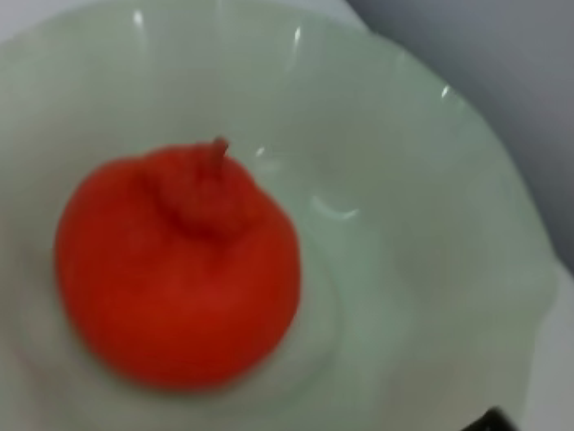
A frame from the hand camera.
**the camera and pixel 494,239 less than 510 millimeters apart?**
yes

**Give the 3D distance separating pixel 101,369 and pixel 527,118. (in millimetres)**
218 millimeters

**Out of pixel 101,369 and pixel 527,118, which one is the farther away?**
pixel 527,118

**How far off is pixel 137,137 from whoever took this picture (millimetres)?**
389 millimeters

**At what distance from the camera does pixel 100,31 appear (millimetres)?**
371 millimeters

**Camera distance of pixel 326,257 (millimetres)?**
388 millimeters

**Distance of pixel 56,400 from the lens (millimetres)?**
334 millimeters

**Pixel 137,137 to pixel 494,239, how far (millimetres)?**
143 millimeters

